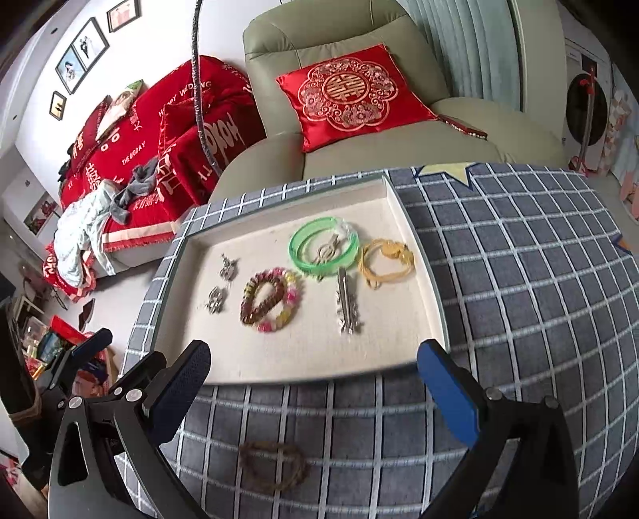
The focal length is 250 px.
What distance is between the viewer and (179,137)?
77.7 cm

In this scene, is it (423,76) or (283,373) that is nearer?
(283,373)

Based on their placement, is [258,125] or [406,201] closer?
[406,201]

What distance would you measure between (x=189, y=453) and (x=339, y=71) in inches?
37.30

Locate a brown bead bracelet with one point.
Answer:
[276,465]

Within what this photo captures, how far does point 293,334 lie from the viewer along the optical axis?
0.723ft

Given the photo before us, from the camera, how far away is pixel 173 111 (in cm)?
68.7

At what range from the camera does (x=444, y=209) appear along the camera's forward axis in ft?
0.820

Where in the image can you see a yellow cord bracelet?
(385, 262)

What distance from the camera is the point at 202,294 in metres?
0.291

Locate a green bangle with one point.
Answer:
[323, 249]

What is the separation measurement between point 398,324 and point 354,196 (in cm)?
16.6

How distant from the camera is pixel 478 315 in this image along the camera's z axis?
0.175 metres

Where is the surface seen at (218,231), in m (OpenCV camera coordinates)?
(-0.132, -0.058, 0.324)

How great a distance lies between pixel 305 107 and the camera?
2.104 feet

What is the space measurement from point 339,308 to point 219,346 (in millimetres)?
133

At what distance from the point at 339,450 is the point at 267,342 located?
0.388 ft

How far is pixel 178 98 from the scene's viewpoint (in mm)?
969

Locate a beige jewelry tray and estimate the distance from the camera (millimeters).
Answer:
(303, 365), 201 millimeters

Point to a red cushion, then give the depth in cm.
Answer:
[352,95], 58.3 cm

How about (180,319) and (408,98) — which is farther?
(408,98)

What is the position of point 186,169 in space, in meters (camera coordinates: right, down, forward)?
(-0.421, -0.345, 0.689)

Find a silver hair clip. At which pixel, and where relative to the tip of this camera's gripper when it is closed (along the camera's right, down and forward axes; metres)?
(346, 303), offset (0.028, -0.010, 0.085)
